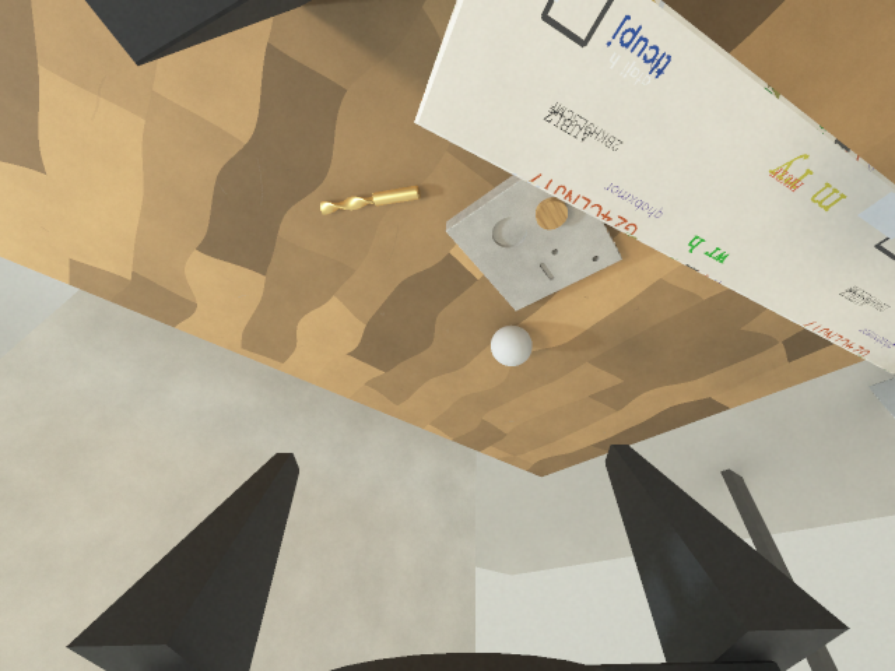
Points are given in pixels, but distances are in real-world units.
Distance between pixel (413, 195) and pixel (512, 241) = 3 inches
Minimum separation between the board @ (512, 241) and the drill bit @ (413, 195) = 1 inch
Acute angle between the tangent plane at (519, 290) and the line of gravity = 90 degrees
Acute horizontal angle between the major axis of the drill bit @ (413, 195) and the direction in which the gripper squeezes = 10 degrees
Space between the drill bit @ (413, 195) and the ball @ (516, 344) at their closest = 6 inches
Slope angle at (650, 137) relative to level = 0 degrees
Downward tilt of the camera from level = 43 degrees
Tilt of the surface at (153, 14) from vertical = 90 degrees
